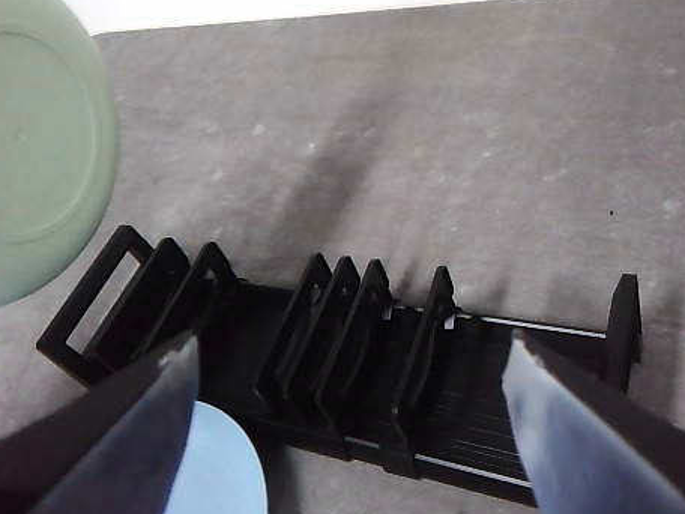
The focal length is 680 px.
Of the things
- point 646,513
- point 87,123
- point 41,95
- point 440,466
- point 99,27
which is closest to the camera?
point 646,513

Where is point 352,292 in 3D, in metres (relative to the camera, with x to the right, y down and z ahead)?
(0.007, 0.024, 0.467)

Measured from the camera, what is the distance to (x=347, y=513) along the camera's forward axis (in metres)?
0.438

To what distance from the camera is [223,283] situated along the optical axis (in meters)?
0.545

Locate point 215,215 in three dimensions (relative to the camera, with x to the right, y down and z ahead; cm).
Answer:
(-12.4, -4.1, 66.2)

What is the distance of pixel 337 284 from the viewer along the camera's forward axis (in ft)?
1.494

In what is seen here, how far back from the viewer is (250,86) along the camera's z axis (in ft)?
2.574

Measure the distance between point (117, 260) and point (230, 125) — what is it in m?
0.268

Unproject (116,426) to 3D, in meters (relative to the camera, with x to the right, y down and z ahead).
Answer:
(-0.031, 0.023, 0.094)

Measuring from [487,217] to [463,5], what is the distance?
12.48 inches

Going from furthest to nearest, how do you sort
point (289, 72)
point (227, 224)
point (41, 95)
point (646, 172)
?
point (289, 72) > point (227, 224) > point (646, 172) > point (41, 95)

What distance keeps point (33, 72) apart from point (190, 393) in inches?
11.49

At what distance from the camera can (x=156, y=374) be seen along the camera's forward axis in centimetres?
10.9

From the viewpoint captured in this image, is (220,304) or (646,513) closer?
(646,513)

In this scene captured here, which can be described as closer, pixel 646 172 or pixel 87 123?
pixel 87 123

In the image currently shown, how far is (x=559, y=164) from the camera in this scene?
0.551 metres

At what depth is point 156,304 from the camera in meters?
0.520

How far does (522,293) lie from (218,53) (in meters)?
0.551

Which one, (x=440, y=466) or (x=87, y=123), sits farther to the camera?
(x=440, y=466)

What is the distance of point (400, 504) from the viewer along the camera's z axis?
0.429 metres

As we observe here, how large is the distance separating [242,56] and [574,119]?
0.435m

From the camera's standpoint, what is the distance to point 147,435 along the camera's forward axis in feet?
0.345
